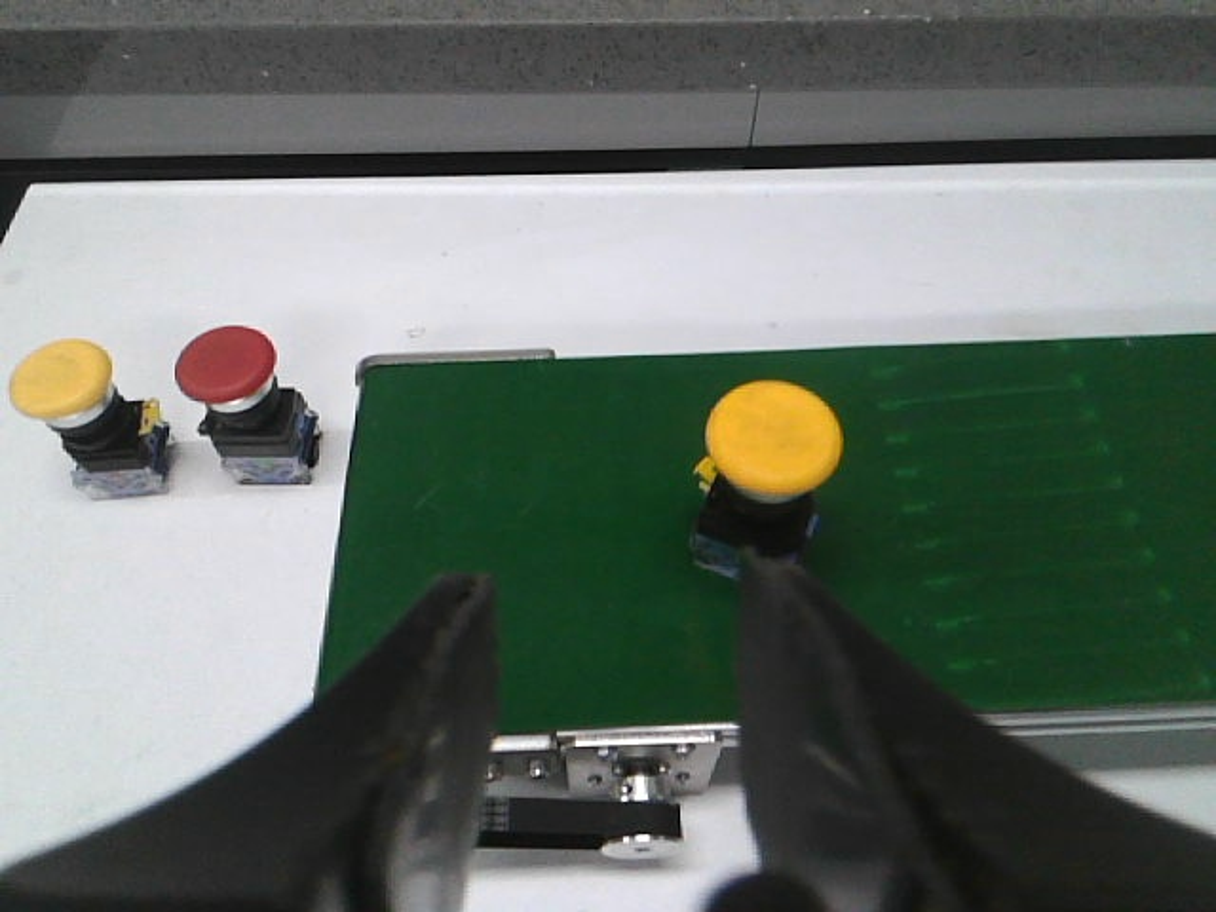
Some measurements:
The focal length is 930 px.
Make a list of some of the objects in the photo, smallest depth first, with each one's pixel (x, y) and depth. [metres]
1. yellow push button: [772, 439]; 0.279 m
2. green metal panel: [1030, 525]; 0.329 m
3. yellow push button: [61, 379]; 0.364 m
4. red push button: [221, 363]; 0.368 m

